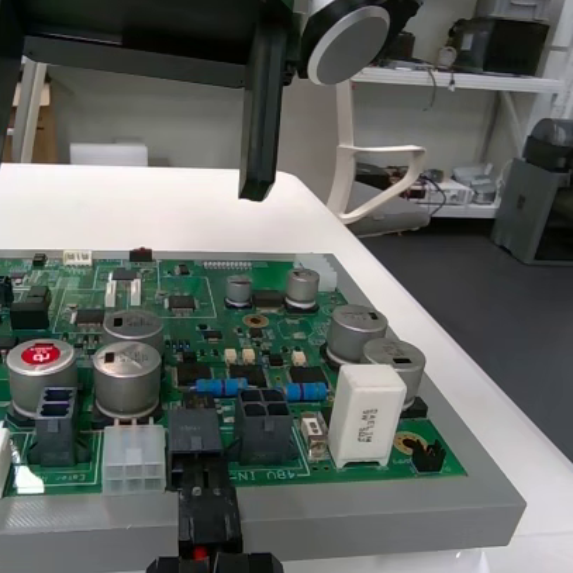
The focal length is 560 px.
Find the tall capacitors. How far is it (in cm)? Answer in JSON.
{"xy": [130, 372], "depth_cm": 14.3}
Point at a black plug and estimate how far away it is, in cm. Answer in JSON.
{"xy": [209, 506], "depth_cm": 11.4}
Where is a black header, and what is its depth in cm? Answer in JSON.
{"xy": [199, 428], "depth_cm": 13.1}
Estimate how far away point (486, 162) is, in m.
3.33
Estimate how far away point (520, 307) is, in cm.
251.3
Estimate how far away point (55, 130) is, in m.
2.83
